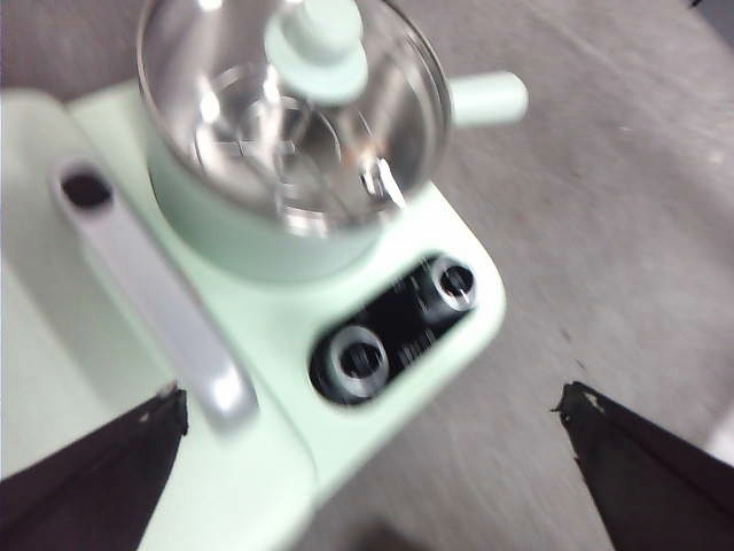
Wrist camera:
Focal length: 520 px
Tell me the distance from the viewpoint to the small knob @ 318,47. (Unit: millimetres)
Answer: About 230 millimetres
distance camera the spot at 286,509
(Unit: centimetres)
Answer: About 24.4 centimetres
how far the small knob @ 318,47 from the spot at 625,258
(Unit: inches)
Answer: About 15.0 inches
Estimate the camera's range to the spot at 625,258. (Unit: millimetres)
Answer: About 495 millimetres
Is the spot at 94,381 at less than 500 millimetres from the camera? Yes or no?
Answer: Yes
